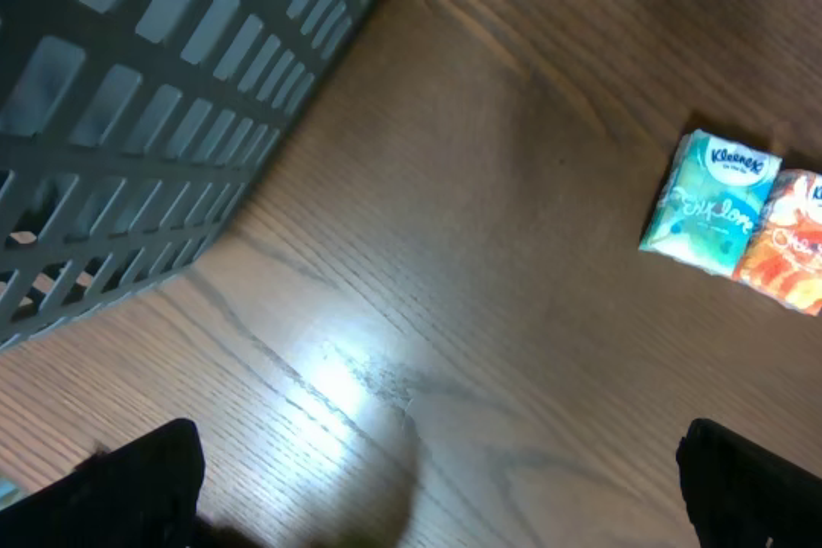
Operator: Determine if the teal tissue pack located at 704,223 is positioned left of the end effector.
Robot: no
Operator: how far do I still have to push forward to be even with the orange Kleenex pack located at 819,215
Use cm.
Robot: 19.6 cm
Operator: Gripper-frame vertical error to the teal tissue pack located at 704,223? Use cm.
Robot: down: 2.5 cm
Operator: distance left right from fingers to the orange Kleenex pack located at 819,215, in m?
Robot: right: 0.219 m
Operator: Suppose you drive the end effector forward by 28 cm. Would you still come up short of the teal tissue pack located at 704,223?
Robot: no
